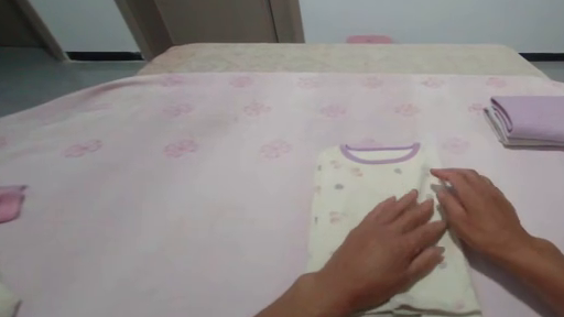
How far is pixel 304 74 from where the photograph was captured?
0.822 m

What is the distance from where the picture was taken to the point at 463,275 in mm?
362

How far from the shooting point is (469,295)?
341 mm

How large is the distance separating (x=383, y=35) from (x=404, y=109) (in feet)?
3.731

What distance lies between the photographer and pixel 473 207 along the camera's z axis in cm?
35.3

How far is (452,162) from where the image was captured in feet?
1.593

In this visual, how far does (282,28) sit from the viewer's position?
1.956 meters

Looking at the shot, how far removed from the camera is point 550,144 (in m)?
0.465

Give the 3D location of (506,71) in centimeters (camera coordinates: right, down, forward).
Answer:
(54.2, -27.2, 70.8)

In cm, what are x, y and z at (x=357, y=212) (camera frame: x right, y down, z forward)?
(9.5, 8.8, 44.8)

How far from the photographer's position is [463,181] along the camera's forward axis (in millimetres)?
374

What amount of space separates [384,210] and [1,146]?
0.649 metres

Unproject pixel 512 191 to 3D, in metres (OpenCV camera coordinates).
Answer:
(0.301, 0.068, 0.417)

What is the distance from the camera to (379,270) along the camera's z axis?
1.123 ft

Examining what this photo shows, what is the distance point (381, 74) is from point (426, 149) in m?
0.355

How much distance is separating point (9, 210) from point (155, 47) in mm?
1835

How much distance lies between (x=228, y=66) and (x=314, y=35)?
1078 millimetres
